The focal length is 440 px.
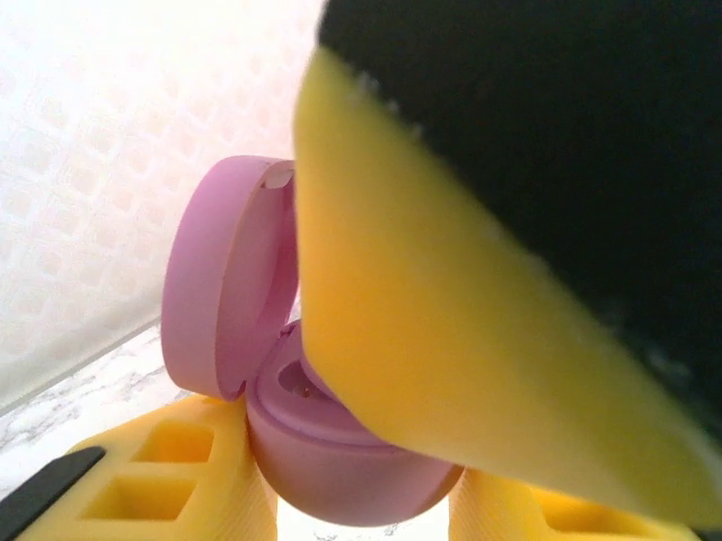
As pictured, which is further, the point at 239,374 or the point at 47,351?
the point at 47,351

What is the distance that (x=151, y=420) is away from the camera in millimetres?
68

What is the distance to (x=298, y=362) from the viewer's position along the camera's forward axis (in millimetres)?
75

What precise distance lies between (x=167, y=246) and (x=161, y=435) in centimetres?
56.1

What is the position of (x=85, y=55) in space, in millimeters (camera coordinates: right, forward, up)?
(-270, 434, 213)

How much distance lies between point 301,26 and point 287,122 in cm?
13.5

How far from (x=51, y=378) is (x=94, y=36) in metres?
0.375

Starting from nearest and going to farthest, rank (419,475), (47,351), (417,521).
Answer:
(419,475) < (417,521) < (47,351)

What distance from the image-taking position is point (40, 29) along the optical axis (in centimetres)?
40.0

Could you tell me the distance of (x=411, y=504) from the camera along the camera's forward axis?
6.6cm

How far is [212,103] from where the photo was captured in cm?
56.4

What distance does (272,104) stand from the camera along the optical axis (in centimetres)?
64.0

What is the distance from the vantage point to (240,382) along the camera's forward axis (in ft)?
0.234

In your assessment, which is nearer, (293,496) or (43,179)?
(293,496)

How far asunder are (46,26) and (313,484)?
20.02 inches

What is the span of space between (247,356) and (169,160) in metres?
0.537

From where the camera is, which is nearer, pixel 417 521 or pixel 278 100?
pixel 417 521

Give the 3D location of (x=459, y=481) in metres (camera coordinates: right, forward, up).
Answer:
(0.016, 0.069, -0.033)

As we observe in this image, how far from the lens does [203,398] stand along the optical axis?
7.5 cm

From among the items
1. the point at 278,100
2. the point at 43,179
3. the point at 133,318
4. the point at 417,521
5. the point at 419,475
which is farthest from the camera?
the point at 278,100

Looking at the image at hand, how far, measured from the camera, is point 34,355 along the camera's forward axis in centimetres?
49.3

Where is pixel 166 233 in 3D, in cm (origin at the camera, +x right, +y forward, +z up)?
(-24.9, 57.3, 4.7)

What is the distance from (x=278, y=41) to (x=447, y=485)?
2.166ft
